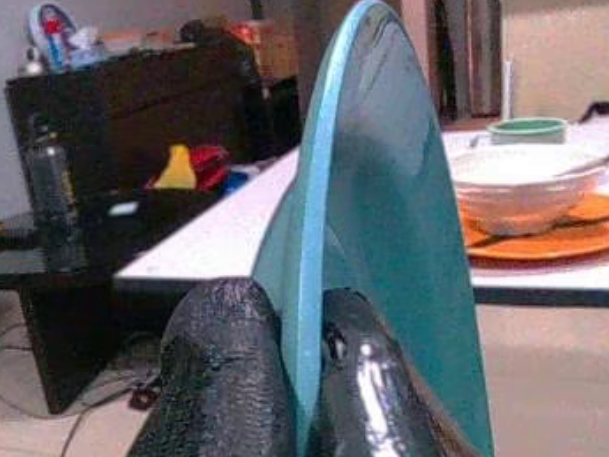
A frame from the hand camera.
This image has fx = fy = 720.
i need the depth for the surface at (332, 420)
I need it in cm. Answer in JSON.
Answer: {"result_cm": 6.8}
What depth would a depth sensor at the camera report for the surface at (338, 348)? I need it in cm. Answer in JSON.
Answer: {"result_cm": 7.6}
What distance separates the surface at (332, 420) from the surface at (390, 415)? I need it in cm. Answer in JSON.
Answer: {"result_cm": 0.5}
So how far away from us is the surface at (270, 401) in this picture? I need it in cm. Answer in JSON.
Answer: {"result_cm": 6.8}
How far is the surface at (302, 329) from me, looking through this camera? I need it in cm. Answer in JSON.
Answer: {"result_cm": 7.7}
I want the one farther from the camera, the surface at (383, 48) or the surface at (558, 210). Answer in JSON.
Answer: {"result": "surface at (558, 210)"}
How far are the surface at (302, 329) and the surface at (558, 210) from each other? I need it in cm. Answer in JSON.
Answer: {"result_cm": 62.7}
How far does the surface at (390, 415) lie from the point of view of this shot? I need it in cm. Answer in JSON.
Answer: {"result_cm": 6.7}
